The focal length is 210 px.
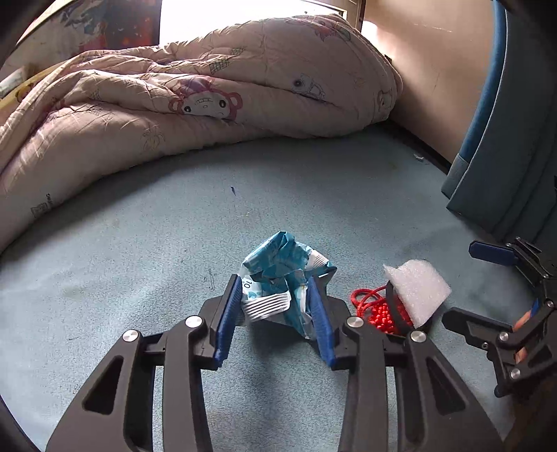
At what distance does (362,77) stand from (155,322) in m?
0.427

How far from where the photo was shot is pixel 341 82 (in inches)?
10.70

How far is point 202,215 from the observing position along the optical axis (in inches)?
8.03

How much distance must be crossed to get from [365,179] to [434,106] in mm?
325

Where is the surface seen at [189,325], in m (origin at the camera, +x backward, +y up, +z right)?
(-0.072, -0.036, -0.033)

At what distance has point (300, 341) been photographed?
0.126 meters

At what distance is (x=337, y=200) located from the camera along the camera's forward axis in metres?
0.238

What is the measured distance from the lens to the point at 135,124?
0.210m

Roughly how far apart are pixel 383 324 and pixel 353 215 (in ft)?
0.418

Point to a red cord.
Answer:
(369,308)

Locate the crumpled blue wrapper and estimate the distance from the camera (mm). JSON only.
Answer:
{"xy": [279, 275], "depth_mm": 123}

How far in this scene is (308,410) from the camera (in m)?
0.093

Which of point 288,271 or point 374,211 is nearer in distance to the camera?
point 288,271

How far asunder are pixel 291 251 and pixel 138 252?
0.139 m

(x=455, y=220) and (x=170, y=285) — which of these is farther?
(x=455, y=220)

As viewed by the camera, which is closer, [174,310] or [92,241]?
[174,310]

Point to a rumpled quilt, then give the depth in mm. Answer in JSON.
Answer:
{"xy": [209, 90], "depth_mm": 243}

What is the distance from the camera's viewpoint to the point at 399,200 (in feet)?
0.830

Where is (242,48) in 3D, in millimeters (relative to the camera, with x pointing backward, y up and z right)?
(-245, 289, -53)

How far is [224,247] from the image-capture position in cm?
17.8
